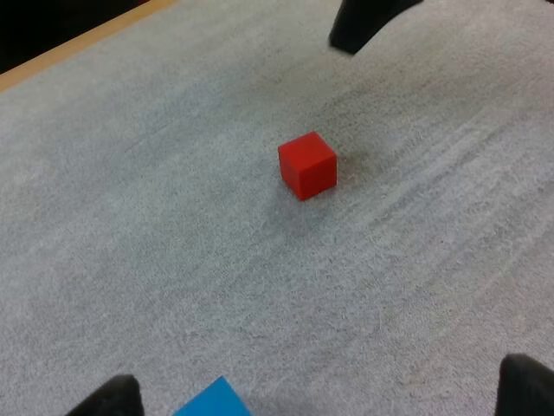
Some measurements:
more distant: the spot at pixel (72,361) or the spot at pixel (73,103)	the spot at pixel (73,103)
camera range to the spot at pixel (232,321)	38.2 cm
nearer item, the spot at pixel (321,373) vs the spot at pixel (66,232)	the spot at pixel (321,373)
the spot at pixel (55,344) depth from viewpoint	38.1 cm
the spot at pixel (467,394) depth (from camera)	33.9 cm
